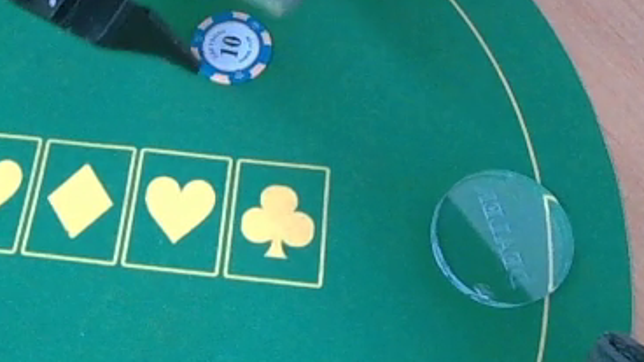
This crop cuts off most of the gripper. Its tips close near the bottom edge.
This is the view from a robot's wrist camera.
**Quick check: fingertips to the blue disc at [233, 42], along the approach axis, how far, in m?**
Roughly 0.251 meters ahead of the tips.

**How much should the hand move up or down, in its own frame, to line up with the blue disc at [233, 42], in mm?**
Shift 53 millimeters down.

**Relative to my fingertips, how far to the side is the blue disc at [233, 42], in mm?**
Around 11 millimeters left.

